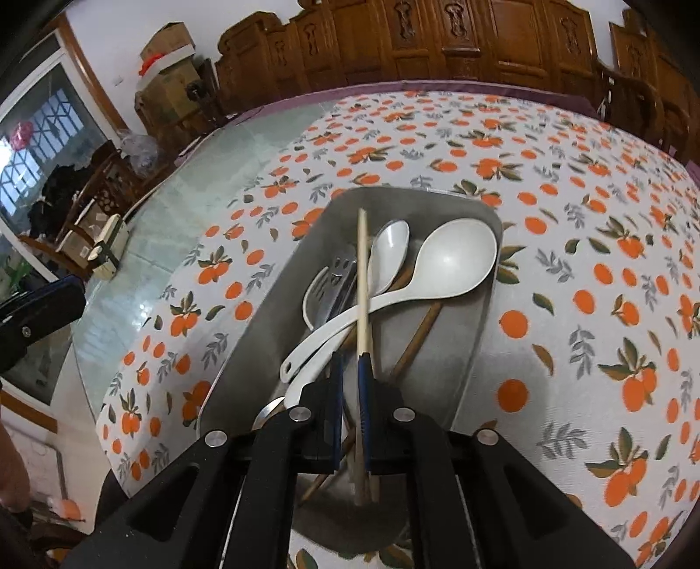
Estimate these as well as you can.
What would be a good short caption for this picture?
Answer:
Gripper over a tray of utensils
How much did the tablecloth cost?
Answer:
Can't tell from the photo
I'm trying to figure out if the grey metal tray at pixel 464,377 or the spot at 352,182 is closer to the camera. Which?
Answer:
grey metal tray at pixel 464,377
between the spot at 443,250 and the spot at 195,233 which is further from camera
Answer:
spot at 195,233
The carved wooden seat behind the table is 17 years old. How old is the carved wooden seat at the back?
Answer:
17 years
Is the spot at 139,232 nearer to the camera than the pale chopstick at pixel 362,285, or the other way round?
Answer:
pale chopstick at pixel 362,285
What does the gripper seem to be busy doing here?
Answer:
Picking up or placing a chopstick
